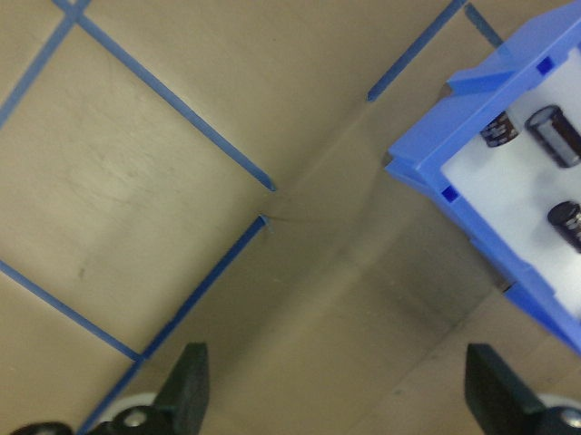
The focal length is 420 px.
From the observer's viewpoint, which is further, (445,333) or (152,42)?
(445,333)

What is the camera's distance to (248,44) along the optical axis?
1.244 ft

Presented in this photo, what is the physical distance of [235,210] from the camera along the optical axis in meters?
0.42

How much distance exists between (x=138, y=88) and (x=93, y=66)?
0.04 m

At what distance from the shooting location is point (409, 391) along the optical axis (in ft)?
1.55

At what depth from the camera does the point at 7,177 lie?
399 millimetres

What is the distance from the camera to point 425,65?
1.277 feet

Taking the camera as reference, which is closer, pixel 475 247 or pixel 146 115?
pixel 146 115

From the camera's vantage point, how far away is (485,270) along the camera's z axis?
44.2cm

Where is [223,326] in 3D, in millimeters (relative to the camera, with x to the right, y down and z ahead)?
(-75, 116, 446)

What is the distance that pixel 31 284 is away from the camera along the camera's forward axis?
16.80 inches

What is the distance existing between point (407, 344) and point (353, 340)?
0.06 meters

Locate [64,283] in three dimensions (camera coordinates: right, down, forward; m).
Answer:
(-0.234, 0.067, 0.428)

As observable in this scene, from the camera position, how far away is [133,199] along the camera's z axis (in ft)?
1.34

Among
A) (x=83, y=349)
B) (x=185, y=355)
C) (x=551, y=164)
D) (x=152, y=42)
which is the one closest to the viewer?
(x=185, y=355)

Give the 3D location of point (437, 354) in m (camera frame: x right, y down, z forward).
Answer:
(0.158, 0.151, 0.464)

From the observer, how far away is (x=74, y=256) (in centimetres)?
42.1

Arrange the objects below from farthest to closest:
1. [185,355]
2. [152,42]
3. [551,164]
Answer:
[551,164], [152,42], [185,355]

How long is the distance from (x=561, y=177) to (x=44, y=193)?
1.653 feet

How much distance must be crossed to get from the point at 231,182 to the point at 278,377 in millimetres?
222

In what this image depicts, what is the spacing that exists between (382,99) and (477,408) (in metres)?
0.32

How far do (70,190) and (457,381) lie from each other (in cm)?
45.7

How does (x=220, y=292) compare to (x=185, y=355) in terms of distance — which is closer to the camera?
(x=185, y=355)
